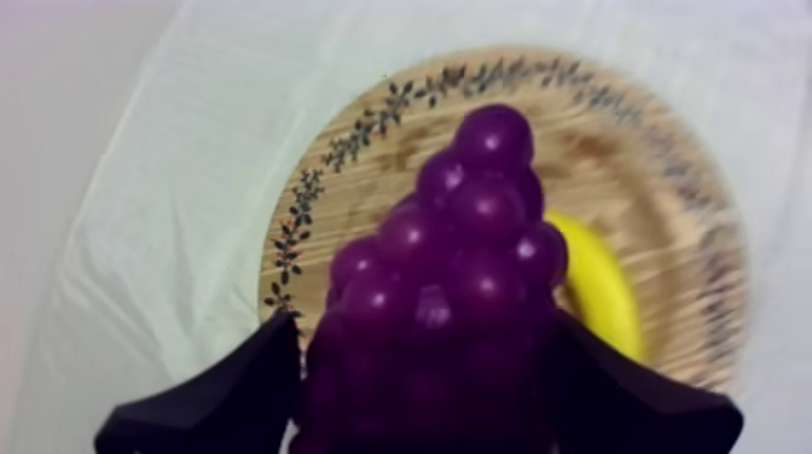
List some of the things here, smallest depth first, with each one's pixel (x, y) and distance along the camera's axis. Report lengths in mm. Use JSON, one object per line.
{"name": "yellow banana", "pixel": [607, 302], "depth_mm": 237}
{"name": "round wooden plate", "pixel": [609, 156], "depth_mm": 280}
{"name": "white cloth", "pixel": [157, 272], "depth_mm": 361}

